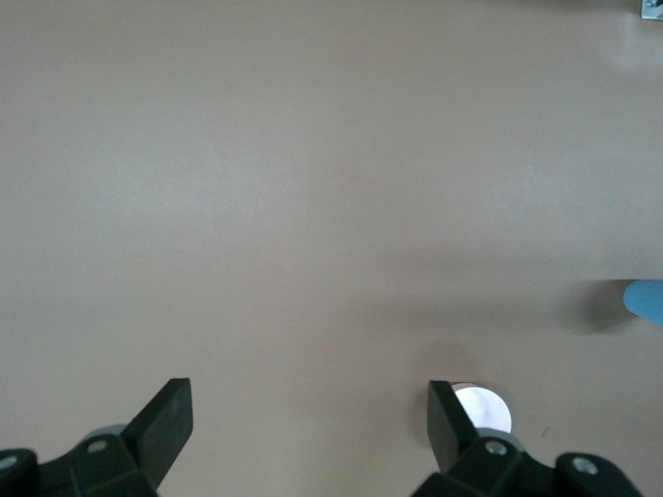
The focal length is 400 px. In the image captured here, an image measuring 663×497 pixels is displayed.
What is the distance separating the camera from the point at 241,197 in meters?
0.611

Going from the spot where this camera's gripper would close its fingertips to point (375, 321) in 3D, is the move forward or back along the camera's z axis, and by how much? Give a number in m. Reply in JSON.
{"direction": "forward", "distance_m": 0.467}

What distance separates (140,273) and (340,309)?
0.315 metres

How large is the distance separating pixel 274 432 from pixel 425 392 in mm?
252

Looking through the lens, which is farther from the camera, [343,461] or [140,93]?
[343,461]

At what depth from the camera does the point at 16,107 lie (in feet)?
1.953

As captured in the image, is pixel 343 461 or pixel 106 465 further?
pixel 343 461

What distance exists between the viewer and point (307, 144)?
1.987 ft

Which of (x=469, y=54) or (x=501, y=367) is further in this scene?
(x=501, y=367)

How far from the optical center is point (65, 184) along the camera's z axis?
1.989 feet

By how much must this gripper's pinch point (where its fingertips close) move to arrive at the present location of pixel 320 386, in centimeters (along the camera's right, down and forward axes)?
(-1.2, 15.1, 47.5)

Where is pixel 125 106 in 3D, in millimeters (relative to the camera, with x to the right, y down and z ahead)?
(-313, -220, 597)

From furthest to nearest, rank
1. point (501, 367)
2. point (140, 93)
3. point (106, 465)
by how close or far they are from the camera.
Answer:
point (501, 367)
point (140, 93)
point (106, 465)

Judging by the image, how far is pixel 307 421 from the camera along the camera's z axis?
64.4 centimetres

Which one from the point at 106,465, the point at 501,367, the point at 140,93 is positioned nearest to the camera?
the point at 106,465

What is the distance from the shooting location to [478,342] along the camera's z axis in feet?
2.086

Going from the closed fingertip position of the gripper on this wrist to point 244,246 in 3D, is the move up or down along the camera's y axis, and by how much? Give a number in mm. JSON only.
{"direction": "up", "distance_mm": 72}

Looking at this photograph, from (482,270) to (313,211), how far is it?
0.278 m

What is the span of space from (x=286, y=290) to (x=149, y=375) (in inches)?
10.17

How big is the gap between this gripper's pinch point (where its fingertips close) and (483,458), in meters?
0.080

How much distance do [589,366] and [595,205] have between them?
0.843 ft

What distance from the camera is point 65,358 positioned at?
2.067ft

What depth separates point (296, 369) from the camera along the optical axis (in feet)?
2.087

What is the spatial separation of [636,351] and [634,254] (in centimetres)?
15.8

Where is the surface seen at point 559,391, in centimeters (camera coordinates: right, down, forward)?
(36.4, 22.5, 64.4)

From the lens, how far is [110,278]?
2.033ft

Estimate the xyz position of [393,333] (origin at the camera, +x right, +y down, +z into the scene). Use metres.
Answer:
(0.092, 0.128, 0.633)
